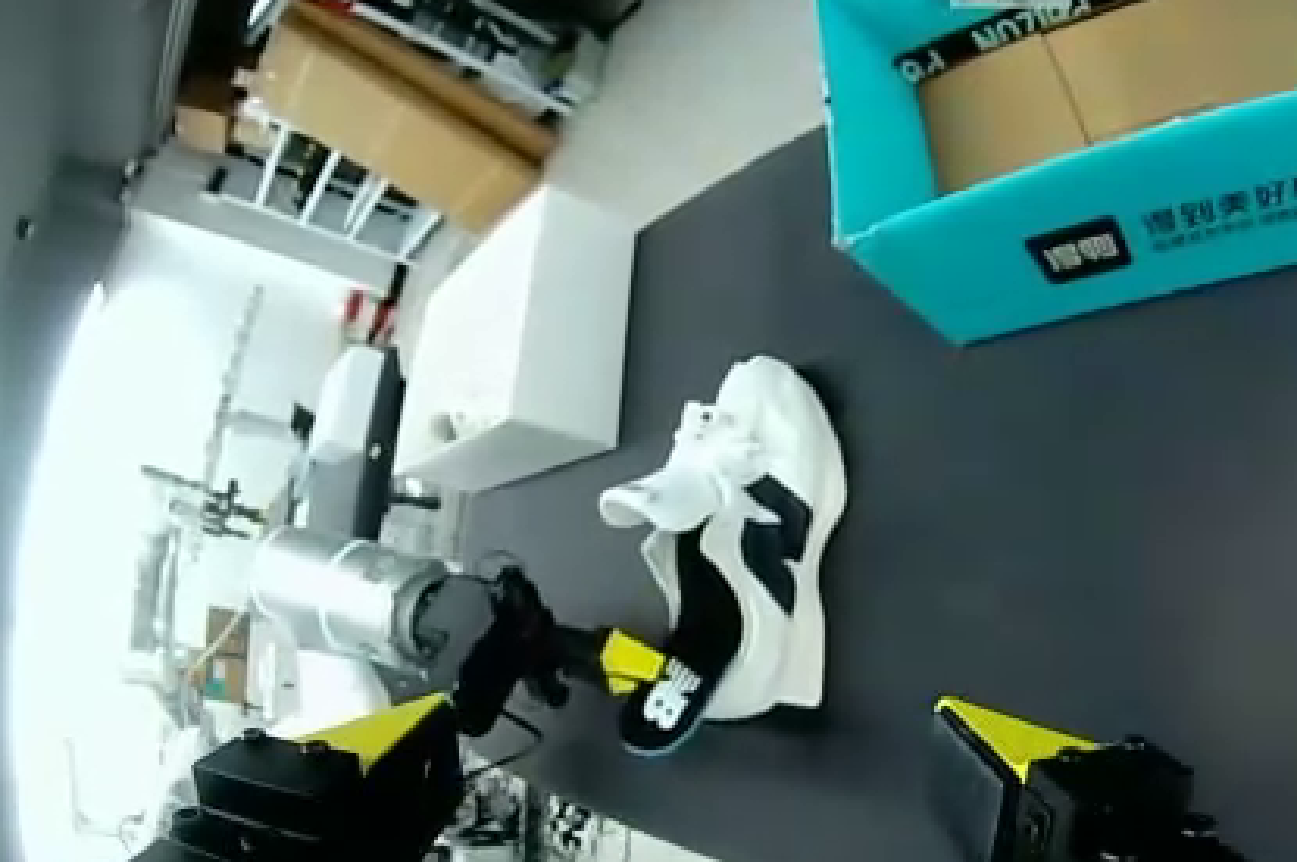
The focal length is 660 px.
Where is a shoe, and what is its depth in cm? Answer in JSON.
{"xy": [745, 498], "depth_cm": 46.8}
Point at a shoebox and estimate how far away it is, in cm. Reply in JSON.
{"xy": [1029, 129], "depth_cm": 42.3}
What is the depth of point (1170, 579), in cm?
31.3
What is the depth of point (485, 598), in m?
0.45
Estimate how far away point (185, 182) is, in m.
3.65
